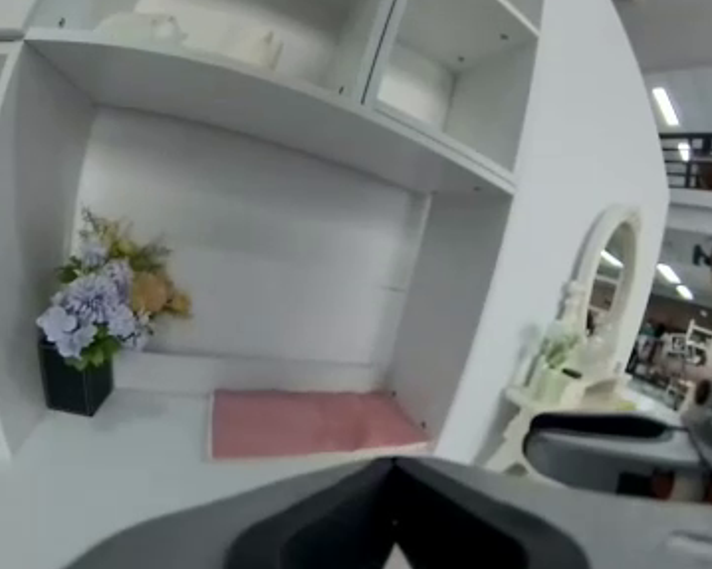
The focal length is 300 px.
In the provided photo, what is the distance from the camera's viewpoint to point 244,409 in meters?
0.50

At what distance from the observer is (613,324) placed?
1.10m

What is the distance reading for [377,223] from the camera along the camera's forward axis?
0.63m

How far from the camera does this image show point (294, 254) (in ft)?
1.89

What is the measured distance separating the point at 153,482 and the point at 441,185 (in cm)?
64.7

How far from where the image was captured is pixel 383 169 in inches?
21.04

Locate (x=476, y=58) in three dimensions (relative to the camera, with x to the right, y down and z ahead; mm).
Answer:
(243, -483, 526)

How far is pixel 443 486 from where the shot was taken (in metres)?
0.07

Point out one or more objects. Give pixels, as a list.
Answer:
- dark vase [78, 381]

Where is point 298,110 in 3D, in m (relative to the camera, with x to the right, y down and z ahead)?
(-0.073, -0.217, 0.348)

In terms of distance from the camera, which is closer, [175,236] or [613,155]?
[175,236]

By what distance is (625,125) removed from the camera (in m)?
0.98

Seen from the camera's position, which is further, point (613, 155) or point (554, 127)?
point (613, 155)

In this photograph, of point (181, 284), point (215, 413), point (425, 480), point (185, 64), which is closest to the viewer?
point (425, 480)

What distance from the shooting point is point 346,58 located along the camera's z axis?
0.39m

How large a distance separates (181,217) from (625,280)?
5.612 ft

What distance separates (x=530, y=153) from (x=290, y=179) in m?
0.68

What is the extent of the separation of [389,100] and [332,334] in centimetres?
50.6
